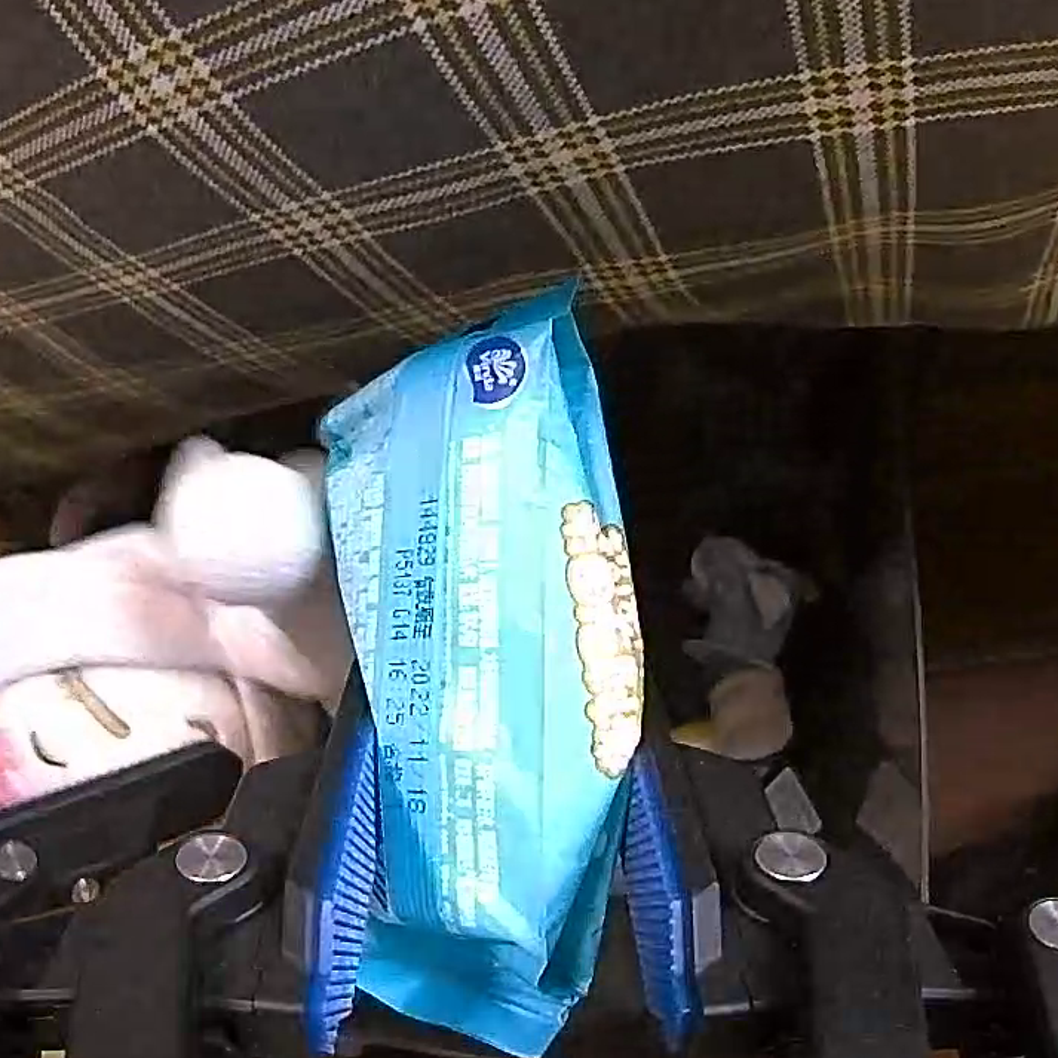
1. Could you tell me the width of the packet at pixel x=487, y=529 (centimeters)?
3.2 centimeters.
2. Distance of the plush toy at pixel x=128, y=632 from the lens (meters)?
0.147 meters.
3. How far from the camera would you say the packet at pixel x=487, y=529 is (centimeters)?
10.3 centimeters.
